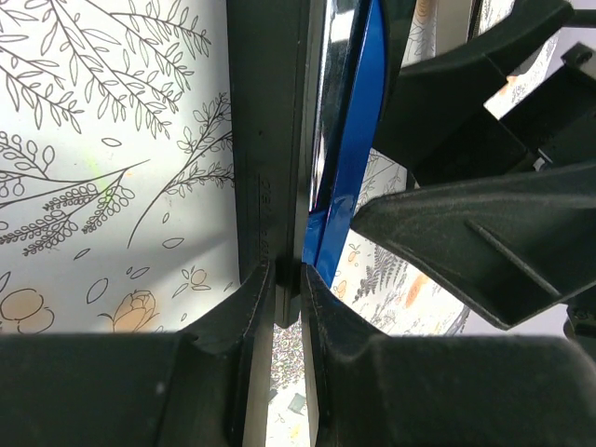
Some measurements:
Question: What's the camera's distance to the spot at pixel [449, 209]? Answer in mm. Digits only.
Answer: 112

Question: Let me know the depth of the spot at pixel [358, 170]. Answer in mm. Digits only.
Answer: 151

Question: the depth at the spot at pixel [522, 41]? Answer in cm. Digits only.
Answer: 16.4

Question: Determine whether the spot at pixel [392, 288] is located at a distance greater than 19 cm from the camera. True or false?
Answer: True

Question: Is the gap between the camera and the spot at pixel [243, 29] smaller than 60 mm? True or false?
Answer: False

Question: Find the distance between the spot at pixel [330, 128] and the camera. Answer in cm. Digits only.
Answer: 12.7

